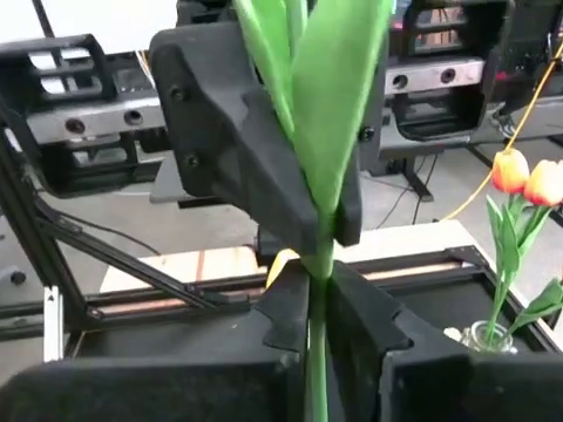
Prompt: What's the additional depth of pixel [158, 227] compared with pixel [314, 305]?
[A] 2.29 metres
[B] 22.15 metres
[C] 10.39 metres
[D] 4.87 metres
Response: A

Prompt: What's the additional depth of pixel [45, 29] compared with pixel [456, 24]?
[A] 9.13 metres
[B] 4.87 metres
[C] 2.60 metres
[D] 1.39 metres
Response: C

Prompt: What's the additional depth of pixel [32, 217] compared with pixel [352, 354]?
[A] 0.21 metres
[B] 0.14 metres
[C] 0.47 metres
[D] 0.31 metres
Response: C

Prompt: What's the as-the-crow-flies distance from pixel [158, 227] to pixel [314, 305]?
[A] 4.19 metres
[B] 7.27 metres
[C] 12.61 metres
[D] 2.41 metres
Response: D

